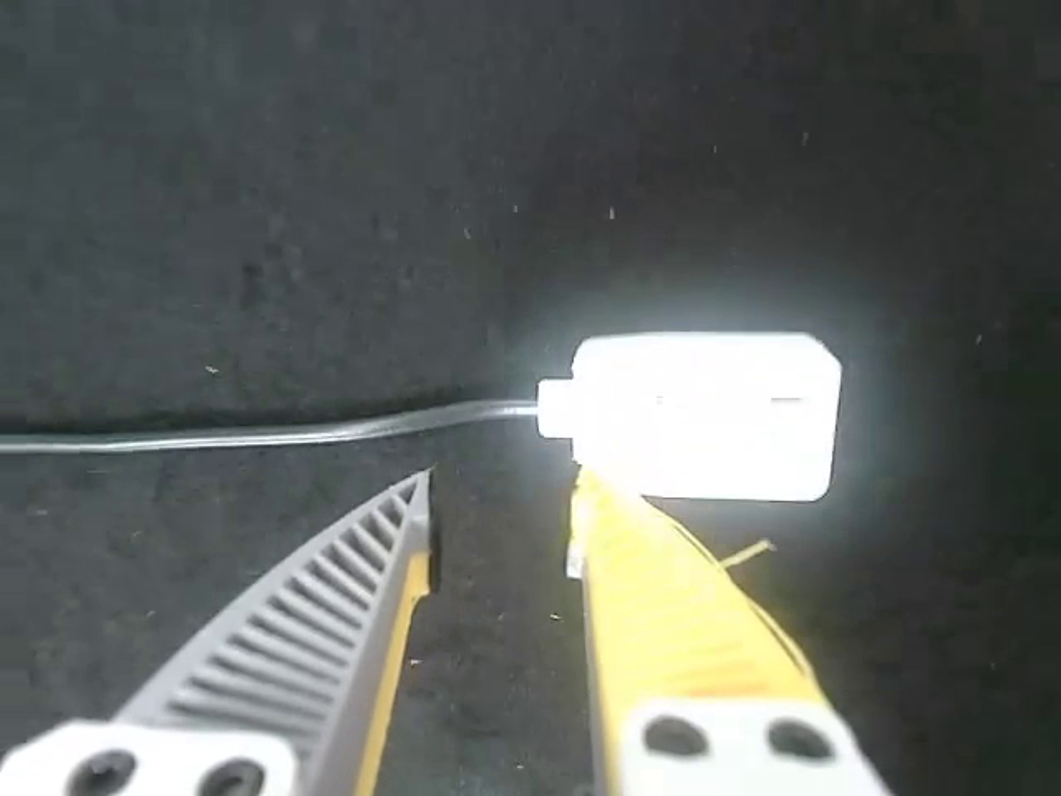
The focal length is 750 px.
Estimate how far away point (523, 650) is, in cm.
18.0
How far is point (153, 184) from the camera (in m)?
0.153
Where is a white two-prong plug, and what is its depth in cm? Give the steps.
Pixel: (705, 415)
Endpoints: (537, 413), (835, 418)
Apparent span = √((835 - 537)² + (418 - 413)²) = 298 px
Physical span ≈ 5.9 cm
Depth = focal length · physical span / apparent span = 750 · 5.9 / 298 = 14.8 cm
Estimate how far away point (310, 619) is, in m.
0.093
